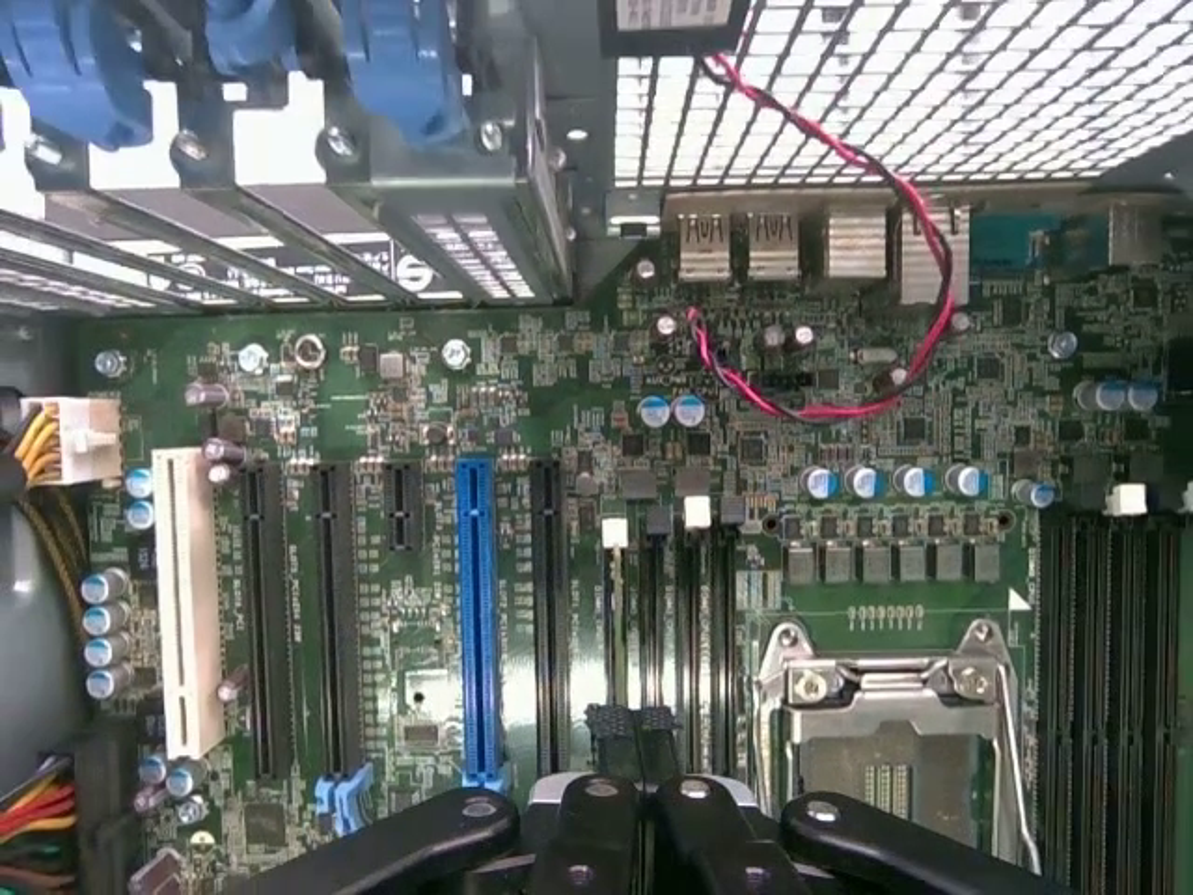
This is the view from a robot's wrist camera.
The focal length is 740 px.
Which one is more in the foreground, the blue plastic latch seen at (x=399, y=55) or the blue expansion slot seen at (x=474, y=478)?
the blue plastic latch
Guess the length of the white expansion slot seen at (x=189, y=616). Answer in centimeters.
8.6 centimeters
